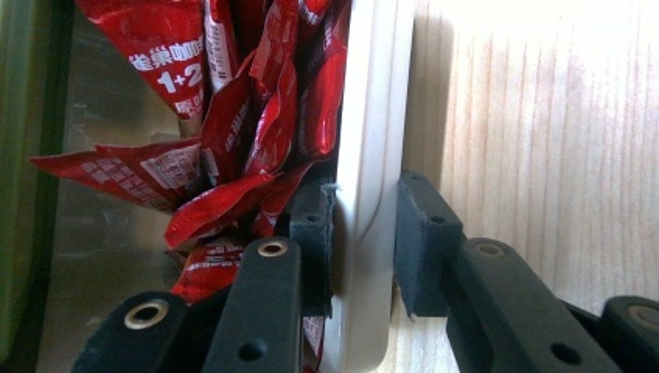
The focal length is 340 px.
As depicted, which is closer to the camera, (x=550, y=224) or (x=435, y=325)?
(x=550, y=224)

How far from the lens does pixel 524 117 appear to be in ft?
0.359

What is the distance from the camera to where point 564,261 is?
99 millimetres

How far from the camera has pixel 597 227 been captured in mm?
93

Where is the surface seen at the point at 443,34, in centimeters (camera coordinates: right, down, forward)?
(4.6, -6.1, 13.5)

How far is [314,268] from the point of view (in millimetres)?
79

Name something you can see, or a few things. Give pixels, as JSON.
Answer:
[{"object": "red foil sachets", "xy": [257, 123]}]

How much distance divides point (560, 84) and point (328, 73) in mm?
71

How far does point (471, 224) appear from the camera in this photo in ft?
0.400

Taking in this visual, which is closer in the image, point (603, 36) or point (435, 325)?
point (603, 36)

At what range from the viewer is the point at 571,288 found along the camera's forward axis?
0.318 ft

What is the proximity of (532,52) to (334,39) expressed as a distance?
0.066m

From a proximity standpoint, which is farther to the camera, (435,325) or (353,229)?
(435,325)

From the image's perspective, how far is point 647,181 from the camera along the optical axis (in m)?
0.085

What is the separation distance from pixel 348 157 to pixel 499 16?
81 mm

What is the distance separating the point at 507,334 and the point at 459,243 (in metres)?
0.024

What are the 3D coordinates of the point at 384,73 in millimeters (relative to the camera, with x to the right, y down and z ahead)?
(15, -30, 90)

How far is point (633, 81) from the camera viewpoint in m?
0.089
